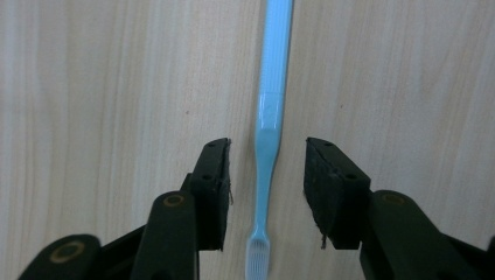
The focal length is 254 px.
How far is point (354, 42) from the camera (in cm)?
12.6
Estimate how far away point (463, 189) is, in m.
0.130
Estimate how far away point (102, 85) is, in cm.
13.6
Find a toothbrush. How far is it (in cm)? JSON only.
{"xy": [271, 117], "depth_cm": 13.2}
